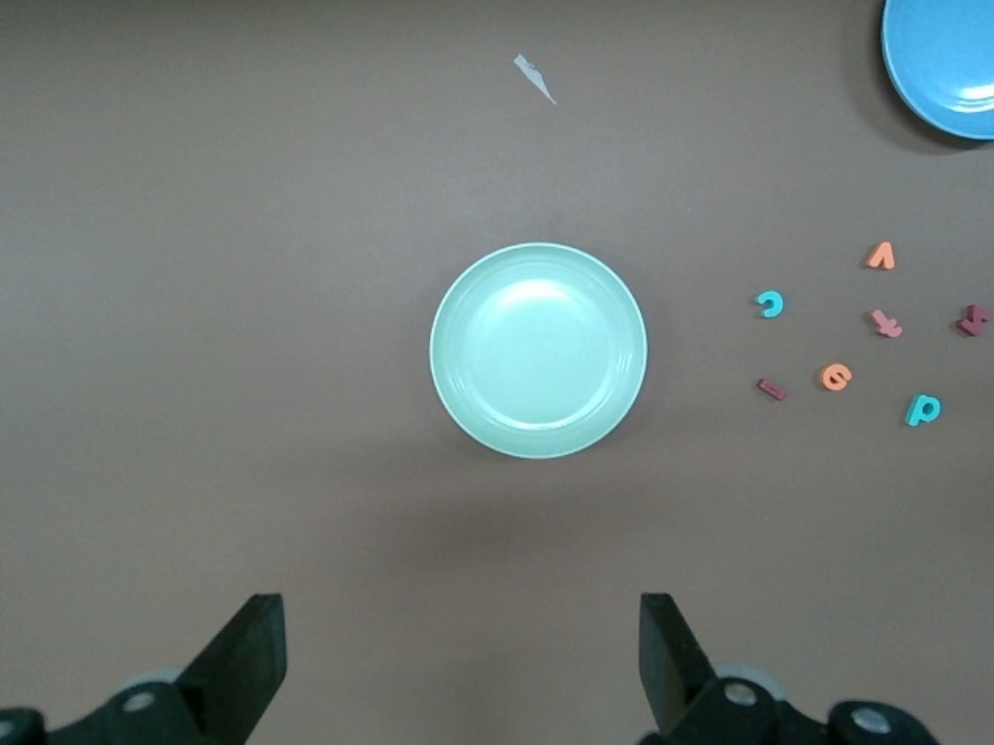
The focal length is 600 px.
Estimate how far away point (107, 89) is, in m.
0.544
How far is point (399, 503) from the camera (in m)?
0.590
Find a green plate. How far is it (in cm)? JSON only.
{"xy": [536, 353], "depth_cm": 56.6}
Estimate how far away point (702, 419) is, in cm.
58.1
